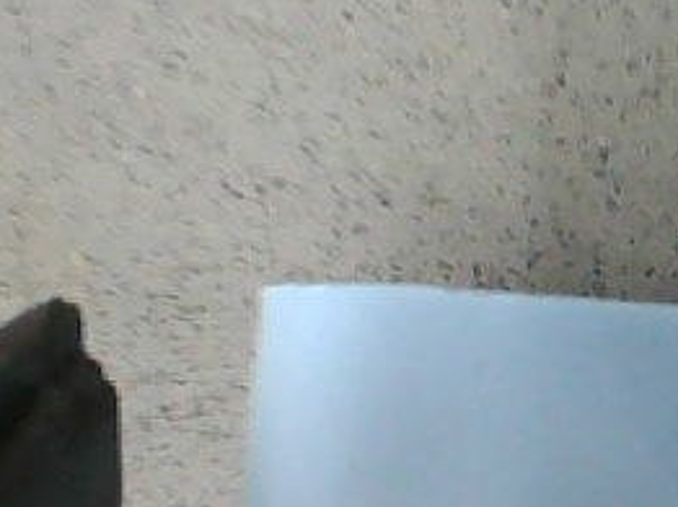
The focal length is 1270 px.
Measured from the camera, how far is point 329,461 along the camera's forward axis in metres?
0.14

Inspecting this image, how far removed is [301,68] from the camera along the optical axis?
0.29 m

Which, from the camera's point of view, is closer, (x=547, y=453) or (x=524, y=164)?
(x=547, y=453)

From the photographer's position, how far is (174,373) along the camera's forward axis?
30.5 centimetres

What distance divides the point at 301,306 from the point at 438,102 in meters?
0.14

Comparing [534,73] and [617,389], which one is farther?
[534,73]

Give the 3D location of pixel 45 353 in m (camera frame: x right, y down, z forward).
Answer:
(-0.021, 0.007, 0.098)

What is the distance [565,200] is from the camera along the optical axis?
0.26 metres

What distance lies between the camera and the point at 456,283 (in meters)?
0.27

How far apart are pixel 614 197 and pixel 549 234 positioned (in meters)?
0.02

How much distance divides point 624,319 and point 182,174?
19.7 centimetres

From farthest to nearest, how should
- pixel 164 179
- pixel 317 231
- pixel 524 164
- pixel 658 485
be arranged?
pixel 164 179 → pixel 317 231 → pixel 524 164 → pixel 658 485

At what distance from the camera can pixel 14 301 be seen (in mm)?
332

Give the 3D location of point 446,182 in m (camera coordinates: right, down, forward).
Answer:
(0.023, -0.015, 0.272)

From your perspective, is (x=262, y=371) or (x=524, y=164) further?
(x=524, y=164)

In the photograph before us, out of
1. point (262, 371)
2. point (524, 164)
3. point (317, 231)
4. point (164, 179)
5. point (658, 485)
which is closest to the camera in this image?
point (658, 485)

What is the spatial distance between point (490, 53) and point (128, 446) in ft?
0.41

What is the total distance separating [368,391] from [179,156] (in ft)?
0.59

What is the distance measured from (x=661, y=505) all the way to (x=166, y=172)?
20.7cm

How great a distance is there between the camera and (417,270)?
27.4 cm

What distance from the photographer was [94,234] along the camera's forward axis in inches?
12.66

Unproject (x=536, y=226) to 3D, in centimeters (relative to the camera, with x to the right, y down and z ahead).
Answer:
(4.0, -0.5, 26.0)

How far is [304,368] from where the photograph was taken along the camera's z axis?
5.74 inches
